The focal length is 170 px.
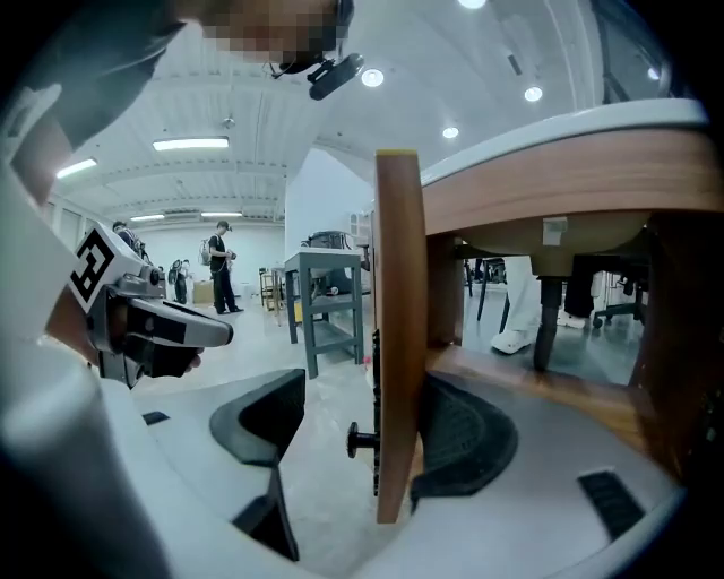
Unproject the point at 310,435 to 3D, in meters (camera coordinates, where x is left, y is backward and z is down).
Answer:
(0.201, -0.532, 0.602)

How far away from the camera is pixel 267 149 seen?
2323 mm

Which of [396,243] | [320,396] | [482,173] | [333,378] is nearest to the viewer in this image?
[396,243]

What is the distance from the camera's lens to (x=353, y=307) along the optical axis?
3.497ft

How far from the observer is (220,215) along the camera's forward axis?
3777mm

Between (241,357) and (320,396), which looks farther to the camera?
(241,357)

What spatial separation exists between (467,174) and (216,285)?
3518mm

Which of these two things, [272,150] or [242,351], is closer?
[242,351]

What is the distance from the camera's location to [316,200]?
321.3cm

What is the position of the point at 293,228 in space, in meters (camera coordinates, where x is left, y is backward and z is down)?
(1.217, -2.880, -0.994)

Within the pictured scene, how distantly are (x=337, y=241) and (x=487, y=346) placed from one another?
2.43 metres

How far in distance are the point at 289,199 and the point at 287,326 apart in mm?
2245

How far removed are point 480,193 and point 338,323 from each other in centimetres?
147.7

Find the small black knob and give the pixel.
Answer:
(359, 439)

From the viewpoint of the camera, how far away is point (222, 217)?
3.93 metres

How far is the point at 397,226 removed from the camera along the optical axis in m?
0.07

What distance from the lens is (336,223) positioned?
11.674 feet

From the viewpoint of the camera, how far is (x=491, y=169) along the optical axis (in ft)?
0.43
